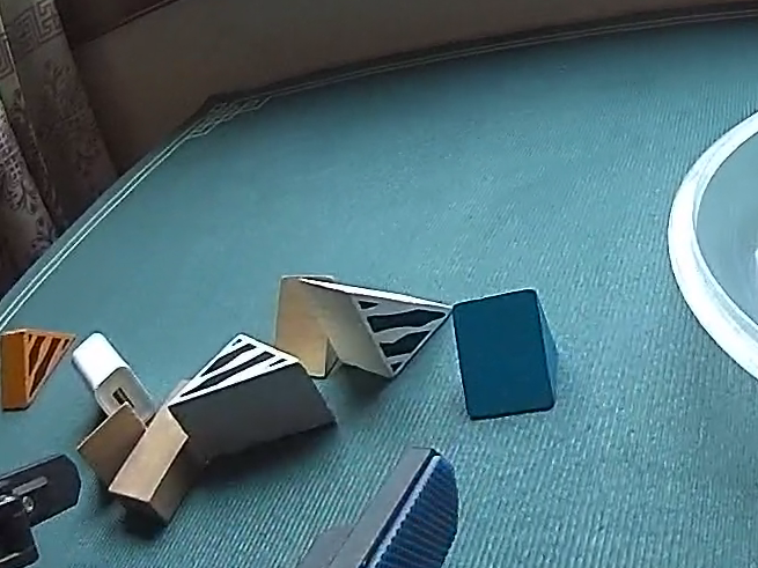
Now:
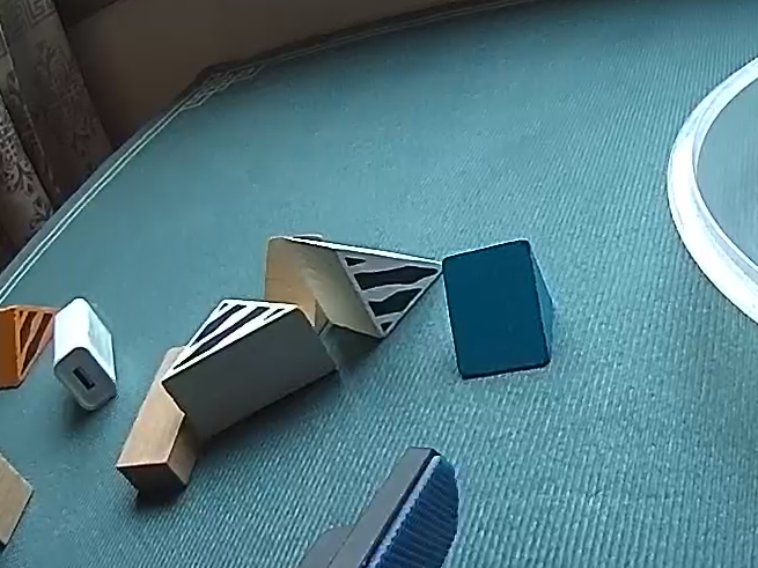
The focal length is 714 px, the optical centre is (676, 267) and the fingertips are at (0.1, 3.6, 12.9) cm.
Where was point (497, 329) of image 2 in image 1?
[504, 373]
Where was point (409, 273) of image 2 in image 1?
[418, 316]
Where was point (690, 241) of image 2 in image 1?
[688, 292]
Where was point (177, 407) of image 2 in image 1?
[181, 432]
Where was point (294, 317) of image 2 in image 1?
[299, 368]
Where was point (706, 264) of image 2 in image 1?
[703, 315]
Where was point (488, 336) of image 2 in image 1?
[496, 379]
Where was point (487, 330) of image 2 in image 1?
[495, 373]
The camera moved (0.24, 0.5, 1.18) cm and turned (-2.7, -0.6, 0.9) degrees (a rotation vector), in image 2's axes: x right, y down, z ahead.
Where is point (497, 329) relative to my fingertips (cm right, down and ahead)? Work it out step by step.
In image 1: (504, 373)
Lens distortion: small
Without the rotation = (504, 373) rotated by (2.7, 0.6, -0.9) degrees = (514, 341)
Parallax in x = 514 - 497 = 17 px
Pixels from centre = 514 - 676 = -162 px
Depth = (focal length * move right - pixels from centre * move ahead) / parallax = (714 * 0.24 - (-162) * 1.18) / 17 = (171.36 - (-191.16)) / 17 = 362.52 / 17 = 21.3 cm
Right of the camera ≈ -5.5 cm
Down from the camera ≈ 1.9 cm
Offset = (right, down, depth) - fingertips = (-5.5, 1.9, 21.3) - (0.1, 3.6, 12.9) = (-5.6, -1.7, 8.4) cm
Between the fingers? no
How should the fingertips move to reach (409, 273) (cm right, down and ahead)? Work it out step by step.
In image 1: (418, 316)
Lens distortion: too large to triangulate
Depth by eye ≈ 23.8 cm
Right of the camera ≈ -9.4 cm
Down from the camera ≈ 0.2 cm
Offset = (right, down, depth) - fingertips = (-9.4, 0.2, 23.8) - (0.1, 3.6, 12.9) = (-9.5, -3.4, 10.9) cm
Between the fingers? no
